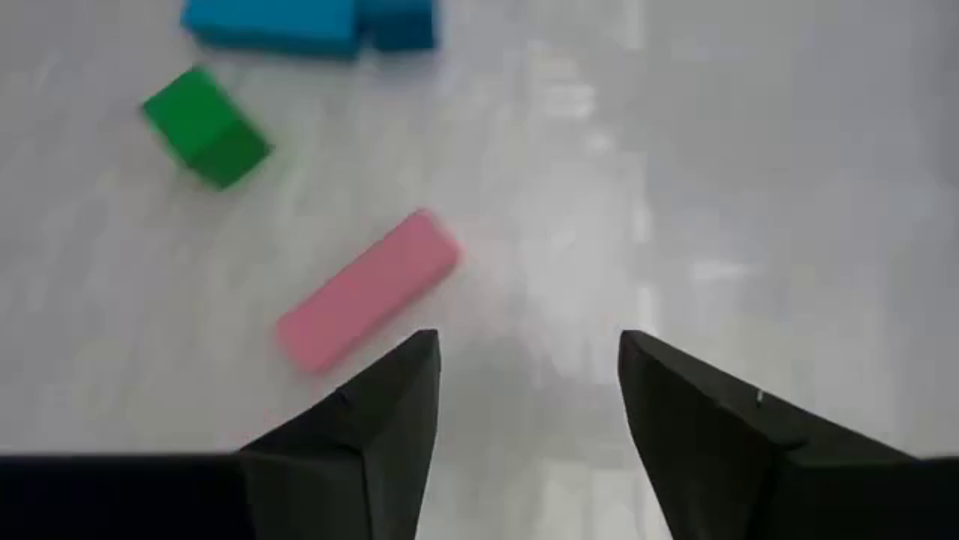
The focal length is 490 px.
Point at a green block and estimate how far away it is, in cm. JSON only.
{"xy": [218, 144], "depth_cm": 18.3}
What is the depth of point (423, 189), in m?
0.209
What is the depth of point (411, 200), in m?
0.208
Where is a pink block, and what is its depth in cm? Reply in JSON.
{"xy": [408, 261], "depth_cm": 18.8}
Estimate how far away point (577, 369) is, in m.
0.193
